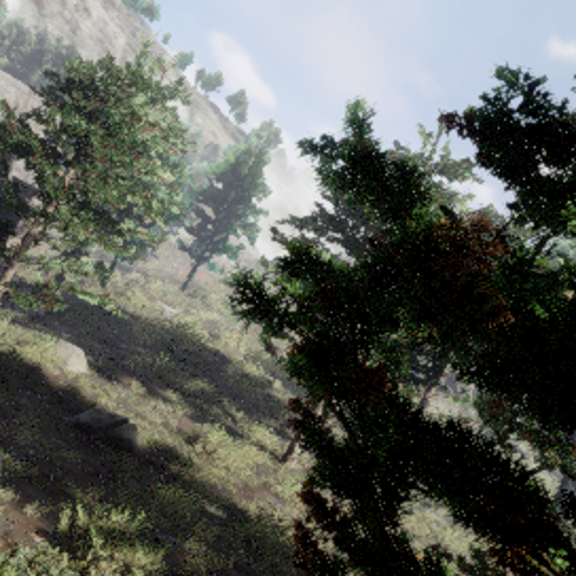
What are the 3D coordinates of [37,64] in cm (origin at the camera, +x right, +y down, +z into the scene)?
(-2621, -2307, 6509)

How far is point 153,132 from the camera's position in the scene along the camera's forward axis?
1844 cm

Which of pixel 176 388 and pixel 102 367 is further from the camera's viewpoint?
pixel 176 388

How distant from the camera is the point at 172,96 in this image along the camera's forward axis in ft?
85.0

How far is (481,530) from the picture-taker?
524 cm

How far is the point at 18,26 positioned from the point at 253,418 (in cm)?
5771

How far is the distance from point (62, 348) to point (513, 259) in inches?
783

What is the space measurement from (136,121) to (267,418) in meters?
13.8

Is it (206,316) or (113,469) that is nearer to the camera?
(113,469)

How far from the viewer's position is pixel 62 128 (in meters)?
16.4

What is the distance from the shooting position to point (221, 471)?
19.9 meters

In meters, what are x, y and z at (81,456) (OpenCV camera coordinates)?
(-4.90, 3.83, 16.44)

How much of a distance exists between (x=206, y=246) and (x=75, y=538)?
34334mm

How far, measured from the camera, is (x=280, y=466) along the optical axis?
23090 mm

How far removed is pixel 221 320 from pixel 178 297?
3.22 meters

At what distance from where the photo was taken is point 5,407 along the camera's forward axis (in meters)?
16.3

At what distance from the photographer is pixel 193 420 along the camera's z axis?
23.1m

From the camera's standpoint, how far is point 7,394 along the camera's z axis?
55.6 feet

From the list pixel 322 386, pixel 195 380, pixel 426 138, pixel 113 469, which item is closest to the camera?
pixel 322 386

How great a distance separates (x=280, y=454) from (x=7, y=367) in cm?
986

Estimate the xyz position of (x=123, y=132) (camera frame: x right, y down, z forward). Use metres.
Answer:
(-4.24, -3.99, 16.76)

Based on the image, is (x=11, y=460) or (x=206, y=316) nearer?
(x=11, y=460)

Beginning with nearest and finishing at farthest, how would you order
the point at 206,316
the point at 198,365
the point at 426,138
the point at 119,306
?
1. the point at 426,138
2. the point at 198,365
3. the point at 119,306
4. the point at 206,316
